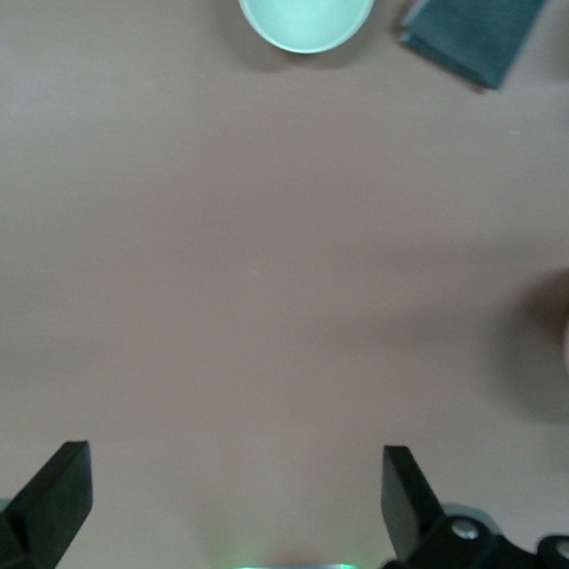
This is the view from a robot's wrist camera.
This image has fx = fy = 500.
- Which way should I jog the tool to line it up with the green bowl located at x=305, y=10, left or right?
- right
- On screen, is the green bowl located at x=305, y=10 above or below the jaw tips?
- above
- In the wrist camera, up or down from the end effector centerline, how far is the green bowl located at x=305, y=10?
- up by 279 millimeters
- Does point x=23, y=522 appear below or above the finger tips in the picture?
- below
